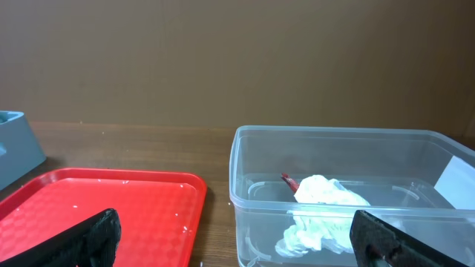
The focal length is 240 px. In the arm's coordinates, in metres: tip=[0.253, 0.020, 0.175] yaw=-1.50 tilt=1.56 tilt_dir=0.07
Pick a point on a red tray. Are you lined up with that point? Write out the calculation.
Red tray: pixel (156, 199)
Going straight down, the gripper lands: below the picture
Offset right in the picture ≈ -0.125 m
Offset up in the picture ≈ 0.230 m
Picture right, in the arm's axes = (cos(yaw), sin(yaw)) = (cos(-1.50), sin(-1.50)) = (0.071, -0.997)
Picture up, in the arm's axes = (-sin(yaw), cos(yaw)) = (0.997, 0.071)
Move = offset right × picture right + offset up × picture up = -0.125 × (0.071, -0.997) + 0.230 × (0.997, 0.071) = (0.220, 0.141) m
Goal = tip + move = (0.253, 0.020) + (0.220, 0.141) = (0.473, 0.161) m
Length of the move = √(0.220² + 0.141²) = 0.261 m
Lined up (within 0.02 m)? 0.261 ≥ 0.02, so no
